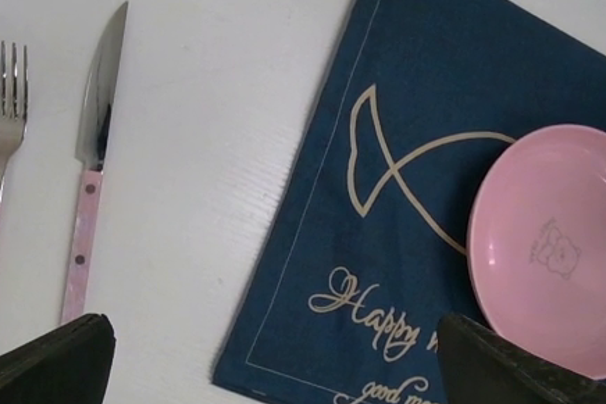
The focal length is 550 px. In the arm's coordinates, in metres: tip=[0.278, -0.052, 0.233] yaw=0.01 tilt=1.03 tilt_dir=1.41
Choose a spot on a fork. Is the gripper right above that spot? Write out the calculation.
Fork: pixel (7, 90)
Spot straight below the gripper: (198, 327)
Gap right in the image ≈ -0.123 m
Gap up in the image ≈ 0.149 m
Image right, in the arm's axes = (cos(yaw), sin(yaw)) = (cos(0.01), sin(0.01)) = (1.000, 0.010)
Image up, in the arm's axes = (-sin(yaw), cos(yaw)) = (-0.010, 1.000)
Move = gap right · image right + gap up · image up = -0.123 · (1.000, 0.010) + 0.149 · (-0.010, 1.000) = (-0.124, 0.148) m
Goal = tip + move = (0.278, -0.052) + (-0.124, 0.148) = (0.154, 0.096) m
Distance to move = √((-0.124)² + 0.148²) = 0.193 m
Lined up (within 0.02 m)? 0.193 ≥ 0.02, so no
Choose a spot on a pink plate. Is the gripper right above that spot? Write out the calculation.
Pink plate: pixel (576, 257)
Spot straight below the gripper: (198, 327)
Gap right in the image ≈ 0.303 m
Gap up in the image ≈ 0.054 m
Image right, in the arm's axes = (cos(yaw), sin(yaw)) = (cos(0.01), sin(0.01)) = (1.000, 0.010)
Image up, in the arm's axes = (-sin(yaw), cos(yaw)) = (-0.010, 1.000)
Move = gap right · image right + gap up · image up = 0.303 · (1.000, 0.010) + 0.054 · (-0.010, 1.000) = (0.302, 0.057) m
Goal = tip + move = (0.278, -0.052) + (0.302, 0.057) = (0.580, 0.005) m
Distance to move = √(0.302² + 0.057²) = 0.307 m
Lined up (within 0.02 m)? 0.307 ≥ 0.02, so no
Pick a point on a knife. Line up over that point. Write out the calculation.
Knife: pixel (106, 60)
Spot straight below the gripper: (198, 327)
Gap right in the image ≈ -0.063 m
Gap up in the image ≈ 0.177 m
Image right, in the arm's axes = (cos(yaw), sin(yaw)) = (cos(0.01), sin(0.01)) = (1.000, 0.010)
Image up, in the arm's axes = (-sin(yaw), cos(yaw)) = (-0.010, 1.000)
Move = gap right · image right + gap up · image up = -0.063 · (1.000, 0.010) + 0.177 · (-0.010, 1.000) = (-0.065, 0.176) m
Goal = tip + move = (0.278, -0.052) + (-0.065, 0.176) = (0.213, 0.124) m
Distance to move = √((-0.065)² + 0.176²) = 0.188 m
Already lined up (within 0.02 m)? 0.188 ≥ 0.02, so no
